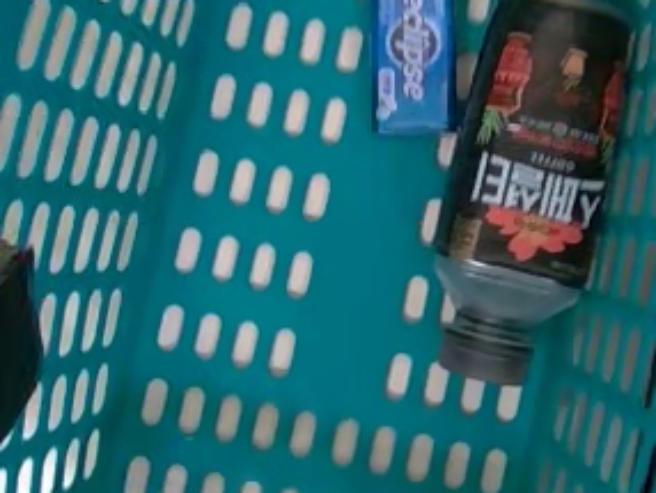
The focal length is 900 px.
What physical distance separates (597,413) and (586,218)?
77 millimetres

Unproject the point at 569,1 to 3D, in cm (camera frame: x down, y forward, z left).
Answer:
(-10.2, 35.7, -10.0)

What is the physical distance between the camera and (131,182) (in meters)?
0.388

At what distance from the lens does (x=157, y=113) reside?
1.290 feet

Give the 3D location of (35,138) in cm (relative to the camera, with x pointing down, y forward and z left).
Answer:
(-3.7, 30.8, 9.7)

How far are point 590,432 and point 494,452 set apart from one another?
8.2 cm

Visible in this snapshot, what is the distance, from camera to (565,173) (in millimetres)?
351

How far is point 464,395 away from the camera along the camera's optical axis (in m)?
0.425

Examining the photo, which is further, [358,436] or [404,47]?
[358,436]

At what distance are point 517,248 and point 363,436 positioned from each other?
0.426 feet

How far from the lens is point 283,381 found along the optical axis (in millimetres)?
431

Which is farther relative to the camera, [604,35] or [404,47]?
[404,47]

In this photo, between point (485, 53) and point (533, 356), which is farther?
point (533, 356)

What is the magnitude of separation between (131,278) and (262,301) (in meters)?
0.061

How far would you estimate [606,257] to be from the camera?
1.201 feet

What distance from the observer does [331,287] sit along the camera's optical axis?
1.402 feet

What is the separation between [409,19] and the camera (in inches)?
15.48
